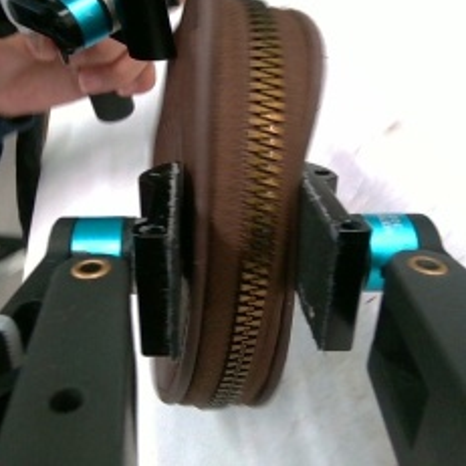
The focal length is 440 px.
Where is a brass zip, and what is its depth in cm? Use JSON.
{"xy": [267, 95], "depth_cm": 10.2}
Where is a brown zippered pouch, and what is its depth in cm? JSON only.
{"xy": [245, 69], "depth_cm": 9.7}
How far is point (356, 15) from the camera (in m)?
0.266
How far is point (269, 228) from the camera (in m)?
0.096
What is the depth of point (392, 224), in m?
0.090
